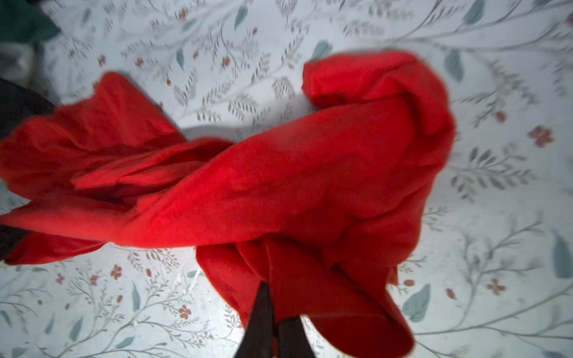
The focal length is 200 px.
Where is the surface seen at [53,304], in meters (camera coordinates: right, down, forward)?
(-0.292, 0.160, 0.263)

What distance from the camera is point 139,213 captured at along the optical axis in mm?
187

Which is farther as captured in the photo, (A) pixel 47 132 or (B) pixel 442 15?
(A) pixel 47 132

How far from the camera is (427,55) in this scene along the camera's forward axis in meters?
0.200

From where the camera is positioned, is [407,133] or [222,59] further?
[222,59]

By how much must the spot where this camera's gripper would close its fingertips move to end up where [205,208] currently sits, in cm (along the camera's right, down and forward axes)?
(-5.9, -2.3, 7.9)

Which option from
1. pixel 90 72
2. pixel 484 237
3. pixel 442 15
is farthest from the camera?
pixel 90 72

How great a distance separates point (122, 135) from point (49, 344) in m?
0.266

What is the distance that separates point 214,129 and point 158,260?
15.8cm

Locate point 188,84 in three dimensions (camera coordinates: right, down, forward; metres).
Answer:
(-0.114, -0.110, 0.264)

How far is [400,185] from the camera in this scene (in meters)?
0.171

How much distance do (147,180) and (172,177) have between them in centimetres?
2.8

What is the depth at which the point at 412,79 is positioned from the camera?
17.2 cm

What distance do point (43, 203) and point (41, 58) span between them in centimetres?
30.0

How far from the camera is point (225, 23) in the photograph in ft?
0.870

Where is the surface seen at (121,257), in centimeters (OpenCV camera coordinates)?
(-19.1, 9.7, 25.0)

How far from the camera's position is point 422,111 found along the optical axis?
0.574 feet

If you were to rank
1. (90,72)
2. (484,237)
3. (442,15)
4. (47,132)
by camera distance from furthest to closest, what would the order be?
1. (90,72)
2. (47,132)
3. (442,15)
4. (484,237)

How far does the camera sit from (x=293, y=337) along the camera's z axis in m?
0.061

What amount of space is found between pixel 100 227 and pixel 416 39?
0.357 m

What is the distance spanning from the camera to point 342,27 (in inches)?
8.88

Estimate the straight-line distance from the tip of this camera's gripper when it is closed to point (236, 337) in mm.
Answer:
156

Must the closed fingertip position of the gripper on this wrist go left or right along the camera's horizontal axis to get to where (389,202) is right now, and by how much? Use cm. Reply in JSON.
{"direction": "right", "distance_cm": 9.6}

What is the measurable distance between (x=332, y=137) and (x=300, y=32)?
144 mm

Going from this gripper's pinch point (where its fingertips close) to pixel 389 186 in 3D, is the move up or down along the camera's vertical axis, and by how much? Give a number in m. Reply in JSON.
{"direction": "up", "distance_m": 0.041}

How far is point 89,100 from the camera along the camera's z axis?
0.921 ft

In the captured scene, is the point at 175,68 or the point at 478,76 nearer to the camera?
the point at 478,76
